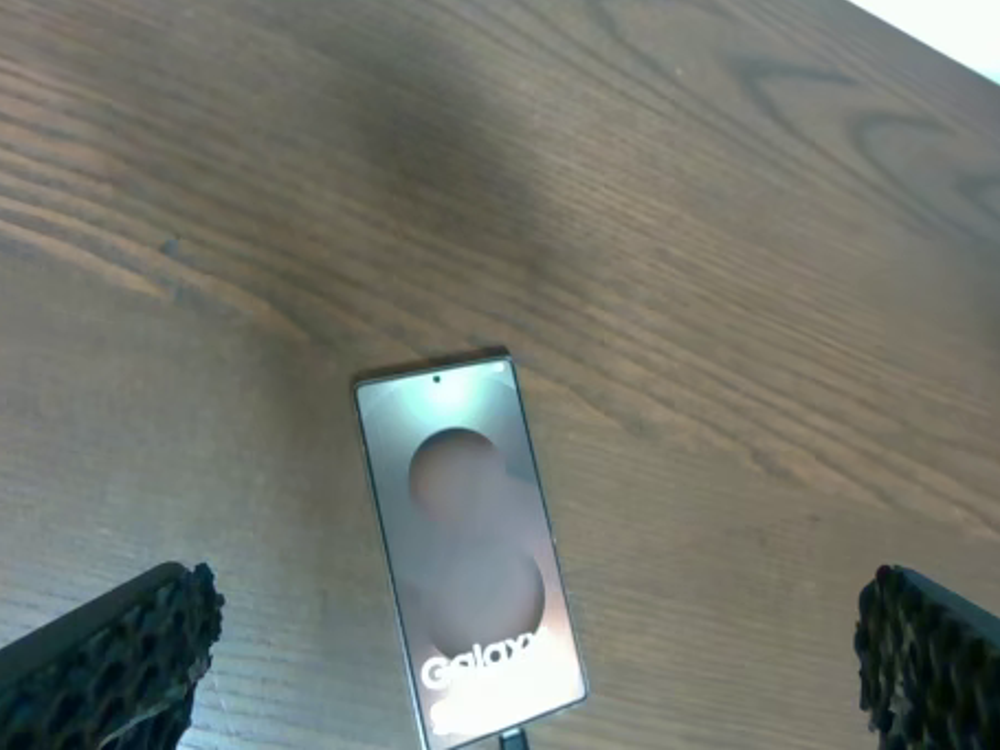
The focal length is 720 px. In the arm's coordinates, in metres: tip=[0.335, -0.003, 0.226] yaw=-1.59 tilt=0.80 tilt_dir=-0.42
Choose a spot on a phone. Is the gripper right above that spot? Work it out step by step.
Phone: at (453, 473)
Where the gripper would land: (330, 562)
Error right in the picture ≈ 0.049 m
Error up in the picture ≈ 0.040 m
Picture right, in the arm's axes = (cos(yaw), sin(yaw)) = (cos(-1.59), sin(-1.59)) = (-0.019, -1.000)
Picture up, in the arm's axes = (-sin(yaw), cos(yaw)) = (1.000, -0.019)
Move = error right × picture right + error up × picture up = 0.049 × (-0.019, -1.000) + 0.040 × (1.000, -0.019) = (0.039, -0.050) m
New position = tip + move = (0.335, -0.003) + (0.039, -0.050) = (0.374, -0.053) m
Length of the move = √(0.039² + (-0.050)²) = 0.063 m
Lined up (within 0.02 m)? 0.063 ≥ 0.02, so no
